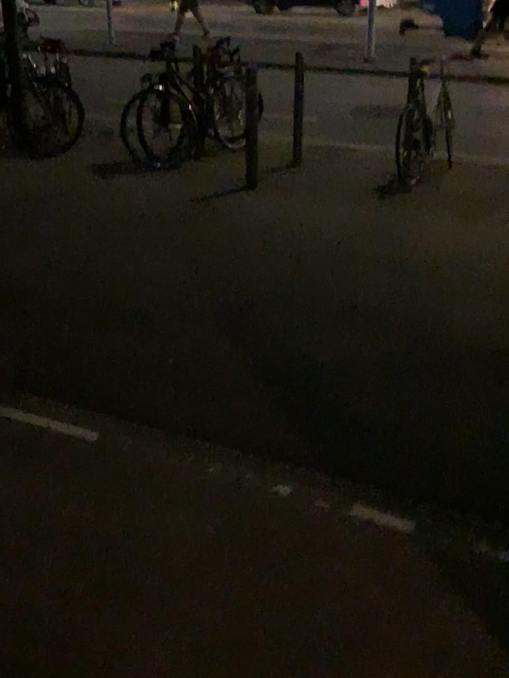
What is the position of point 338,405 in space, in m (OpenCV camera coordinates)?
(0.33, 0.26, 3.41)

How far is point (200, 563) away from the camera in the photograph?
227cm

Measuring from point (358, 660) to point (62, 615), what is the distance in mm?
704

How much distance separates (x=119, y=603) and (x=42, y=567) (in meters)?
0.25

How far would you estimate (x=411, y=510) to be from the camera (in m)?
2.60

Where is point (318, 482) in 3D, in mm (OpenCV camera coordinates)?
(198, 448, 2710)

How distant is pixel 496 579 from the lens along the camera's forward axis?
2.24 meters

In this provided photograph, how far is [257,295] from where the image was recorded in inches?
177

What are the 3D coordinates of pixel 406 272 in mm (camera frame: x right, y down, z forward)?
(872, -385, 4916)

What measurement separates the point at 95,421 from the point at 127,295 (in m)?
1.56

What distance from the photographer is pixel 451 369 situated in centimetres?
376

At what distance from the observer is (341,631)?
2045 mm

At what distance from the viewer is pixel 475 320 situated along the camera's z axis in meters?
4.28

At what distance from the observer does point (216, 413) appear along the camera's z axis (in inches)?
131

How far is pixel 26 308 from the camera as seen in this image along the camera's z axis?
4253mm
